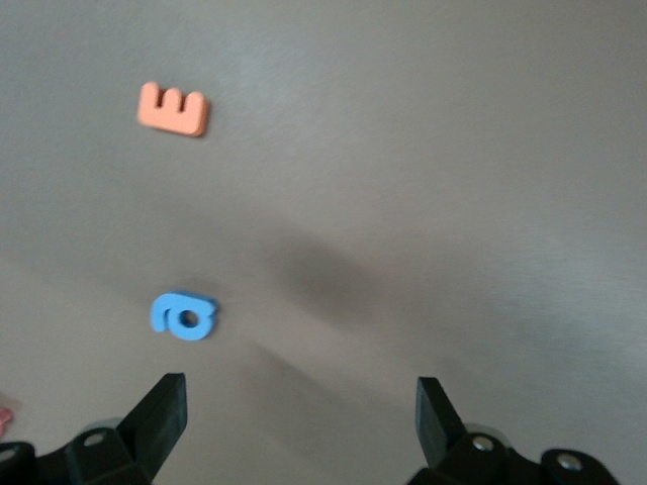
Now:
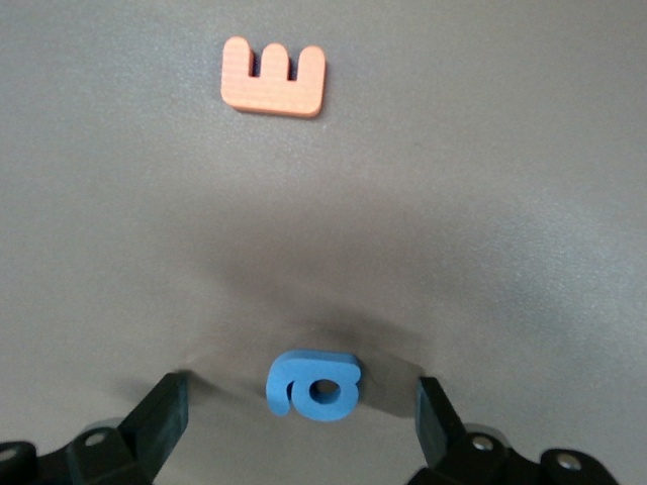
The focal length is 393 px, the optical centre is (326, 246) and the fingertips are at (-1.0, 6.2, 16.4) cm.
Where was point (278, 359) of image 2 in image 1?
[162, 294]
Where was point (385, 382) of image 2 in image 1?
[235, 320]
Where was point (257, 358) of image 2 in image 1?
[148, 289]
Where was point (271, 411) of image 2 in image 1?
[151, 328]
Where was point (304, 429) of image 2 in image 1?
[172, 344]
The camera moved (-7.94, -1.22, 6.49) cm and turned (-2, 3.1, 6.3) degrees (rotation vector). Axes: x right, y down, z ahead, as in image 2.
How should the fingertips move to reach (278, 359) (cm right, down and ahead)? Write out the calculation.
Same point in image 1: (162, 294)
Lens distortion: small
With the camera's turn undone = (162, 294) rotated by (2, -3.1, -6.3) degrees = (143, 300)
Shift in x = 143 - 278 = -135 px
Pixels from centre = 143 - 326 = -183 px
Depth = (focal length · move right - pixels from centre · move ahead) / shift = (393 · (-7.94) - (-183) · 6.49) / (-135) = (-3120.42 - (-1187.67)) / (-135) = -1932.75 / (-135) = 14.3 cm
Right of the camera = (x - centre x) · depth / focal length = (278 - 326) · 14.3 / 393 = -1.7 cm
Down from the camera = (y - centre y) · depth / focal length = (359 - 246) · 14.3 / 393 = 4.1 cm
From the fingertips = (right, down, depth) - fingertips = (-1.7, 4.1, 14.3) - (-1.0, 6.2, 16.4) = (-0.7, -2.1, -2.1) cm
Would closing now pinch that exact spot? no
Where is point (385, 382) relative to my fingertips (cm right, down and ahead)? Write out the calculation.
Same point in image 1: (235, 320)
Lens distortion: small
With the camera's turn undone = (235, 320) rotated by (2, -3.1, -6.3) degrees = (221, 318)
Shift in x = 221 - 385 = -164 px
Pixels from centre = 221 - 326 = -105 px
Depth = (focal length · move right - pixels from centre · move ahead) / shift = (393 · (-7.94) - (-105) · 6.49) / (-164) = (-3120.42 - (-681.45)) / (-164) = -2438.97 / (-164) = 14.9 cm
Right of the camera = (x - centre x) · depth / focal length = (385 - 326) · 14.9 / 393 = 2.2 cm
Down from the camera = (y - centre y) · depth / focal length = (382 - 246) · 14.9 / 393 = 5.2 cm
From the fingertips = (right, down, depth) - fingertips = (2.2, 5.2, 14.9) - (-1.0, 6.2, 16.4) = (3.2, -1.0, -1.5) cm
Would closing now pinch that exact spot? maybe
